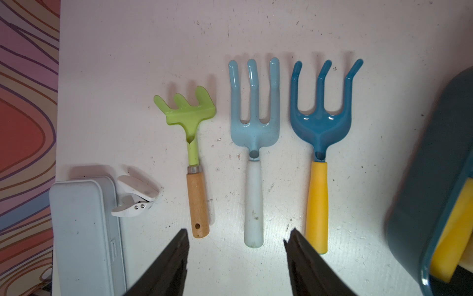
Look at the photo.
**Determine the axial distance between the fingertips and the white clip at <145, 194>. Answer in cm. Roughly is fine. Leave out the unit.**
11

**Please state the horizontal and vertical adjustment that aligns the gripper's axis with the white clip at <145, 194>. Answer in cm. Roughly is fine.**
left by 13, down by 7

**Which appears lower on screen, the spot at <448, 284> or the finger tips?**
the spot at <448, 284>

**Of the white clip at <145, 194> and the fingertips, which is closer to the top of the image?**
the white clip at <145, 194>

